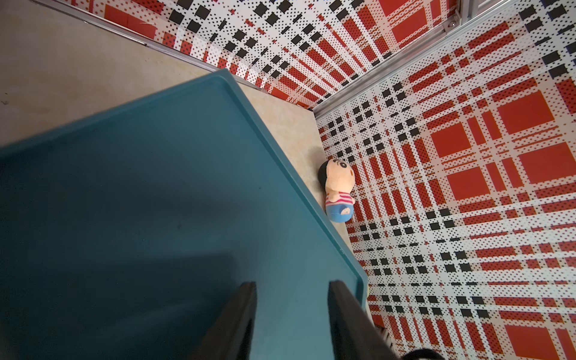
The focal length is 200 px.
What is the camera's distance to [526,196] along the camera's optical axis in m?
0.460

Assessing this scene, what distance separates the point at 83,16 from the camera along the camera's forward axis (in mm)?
281

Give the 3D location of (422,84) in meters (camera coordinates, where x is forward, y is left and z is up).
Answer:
(0.574, -0.381, 0.248)

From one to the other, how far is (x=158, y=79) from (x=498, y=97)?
734 mm

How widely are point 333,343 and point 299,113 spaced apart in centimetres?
61.8

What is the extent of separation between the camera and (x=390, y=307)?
647 mm

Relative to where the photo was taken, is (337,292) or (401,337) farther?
(401,337)

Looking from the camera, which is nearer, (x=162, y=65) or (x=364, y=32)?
(x=162, y=65)

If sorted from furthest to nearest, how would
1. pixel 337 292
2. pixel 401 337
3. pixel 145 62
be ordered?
pixel 401 337 → pixel 145 62 → pixel 337 292

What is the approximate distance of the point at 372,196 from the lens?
67.1 centimetres

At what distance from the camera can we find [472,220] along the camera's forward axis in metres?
0.518

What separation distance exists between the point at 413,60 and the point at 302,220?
2.133 feet

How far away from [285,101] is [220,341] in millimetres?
604

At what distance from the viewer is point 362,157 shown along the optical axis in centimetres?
68.7

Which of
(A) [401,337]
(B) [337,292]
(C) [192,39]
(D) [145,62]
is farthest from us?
(A) [401,337]

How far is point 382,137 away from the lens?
644mm

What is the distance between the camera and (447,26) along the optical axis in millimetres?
508

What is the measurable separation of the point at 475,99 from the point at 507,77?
6.6cm

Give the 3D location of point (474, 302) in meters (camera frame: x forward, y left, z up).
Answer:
(0.521, -0.483, -0.304)

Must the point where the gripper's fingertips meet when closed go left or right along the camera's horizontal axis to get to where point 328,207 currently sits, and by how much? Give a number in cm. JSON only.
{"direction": "right", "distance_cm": 11.1}

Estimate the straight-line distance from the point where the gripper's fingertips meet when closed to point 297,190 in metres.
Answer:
0.067

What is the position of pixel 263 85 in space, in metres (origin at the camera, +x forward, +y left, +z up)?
(0.569, 0.072, 0.243)

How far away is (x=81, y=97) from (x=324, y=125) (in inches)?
25.83

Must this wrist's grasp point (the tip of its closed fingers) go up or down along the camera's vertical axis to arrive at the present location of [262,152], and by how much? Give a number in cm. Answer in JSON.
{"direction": "up", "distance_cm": 6.7}

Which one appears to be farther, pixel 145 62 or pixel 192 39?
pixel 192 39

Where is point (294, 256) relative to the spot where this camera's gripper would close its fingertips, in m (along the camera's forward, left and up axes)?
(0.039, -0.004, 0.001)

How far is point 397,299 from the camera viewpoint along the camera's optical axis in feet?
2.079
